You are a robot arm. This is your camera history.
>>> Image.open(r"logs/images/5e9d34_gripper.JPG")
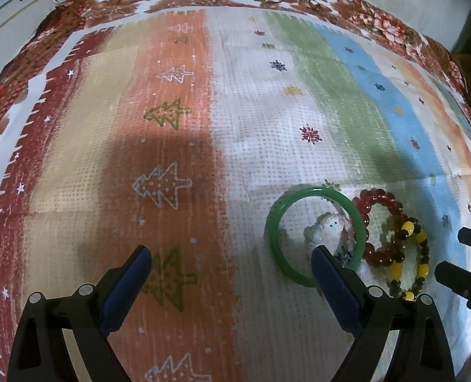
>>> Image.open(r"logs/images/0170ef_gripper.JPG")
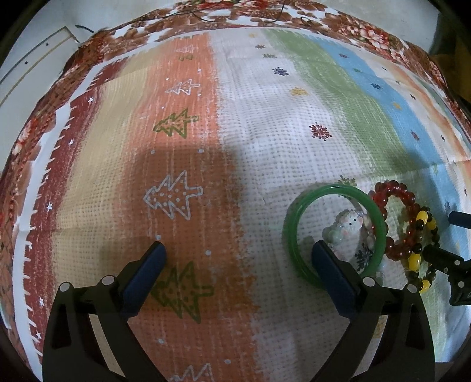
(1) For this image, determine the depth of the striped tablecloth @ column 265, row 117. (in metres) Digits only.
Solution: 0.15
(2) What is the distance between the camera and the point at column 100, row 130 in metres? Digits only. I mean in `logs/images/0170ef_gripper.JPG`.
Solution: 0.16
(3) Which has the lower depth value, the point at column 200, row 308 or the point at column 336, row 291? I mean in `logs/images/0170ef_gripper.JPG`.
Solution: point at column 336, row 291
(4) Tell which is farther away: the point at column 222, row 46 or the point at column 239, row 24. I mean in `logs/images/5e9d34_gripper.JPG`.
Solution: point at column 239, row 24
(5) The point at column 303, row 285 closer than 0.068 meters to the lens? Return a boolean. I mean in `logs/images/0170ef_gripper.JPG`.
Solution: false
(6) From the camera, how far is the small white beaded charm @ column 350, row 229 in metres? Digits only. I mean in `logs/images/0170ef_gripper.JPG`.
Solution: 0.11
